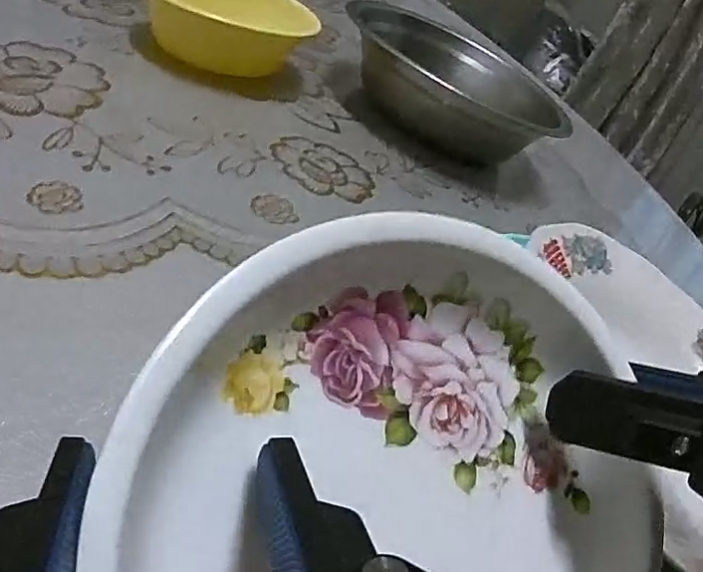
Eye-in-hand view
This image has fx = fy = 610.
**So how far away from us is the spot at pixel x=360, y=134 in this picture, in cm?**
36.5

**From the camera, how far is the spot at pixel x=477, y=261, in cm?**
15.6

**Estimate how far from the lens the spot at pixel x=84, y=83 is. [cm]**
28.0

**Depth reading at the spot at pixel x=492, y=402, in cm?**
16.2

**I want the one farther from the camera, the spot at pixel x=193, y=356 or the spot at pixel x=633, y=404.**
spot at pixel x=633, y=404

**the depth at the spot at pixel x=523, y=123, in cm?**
35.0

